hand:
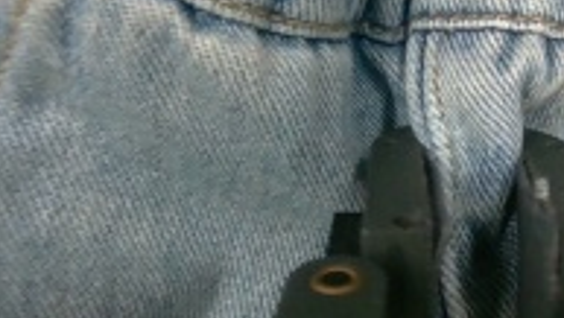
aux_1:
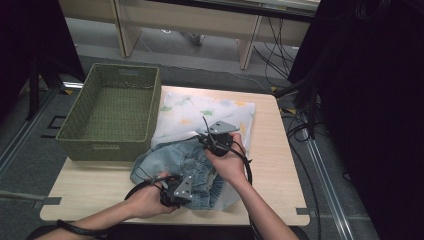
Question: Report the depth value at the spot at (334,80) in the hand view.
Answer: 10.8 centimetres

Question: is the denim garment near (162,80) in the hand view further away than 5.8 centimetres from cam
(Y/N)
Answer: Y

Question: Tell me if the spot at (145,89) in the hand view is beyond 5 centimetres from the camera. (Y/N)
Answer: Y

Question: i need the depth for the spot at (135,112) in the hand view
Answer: 11.1 centimetres

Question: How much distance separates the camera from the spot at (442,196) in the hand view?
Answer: 9.1 centimetres

